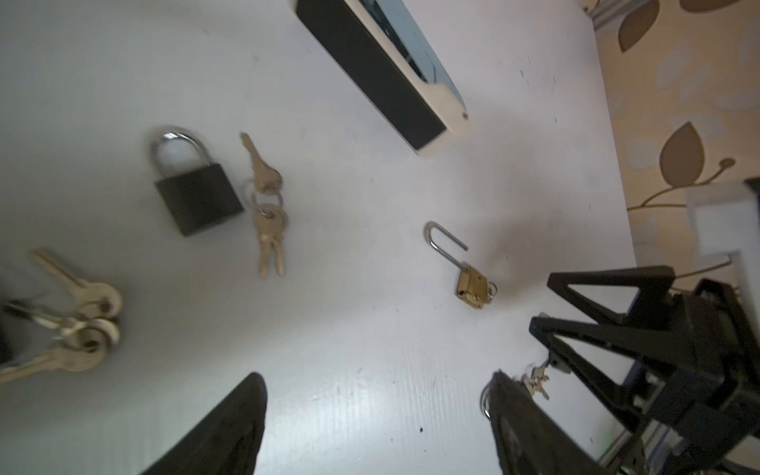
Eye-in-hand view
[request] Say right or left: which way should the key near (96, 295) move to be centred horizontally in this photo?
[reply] right
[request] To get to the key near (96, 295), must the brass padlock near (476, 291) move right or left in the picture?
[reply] left
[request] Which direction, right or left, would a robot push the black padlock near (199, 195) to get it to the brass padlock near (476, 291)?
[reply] right
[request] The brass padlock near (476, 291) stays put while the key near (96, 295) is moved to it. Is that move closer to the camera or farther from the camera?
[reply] farther
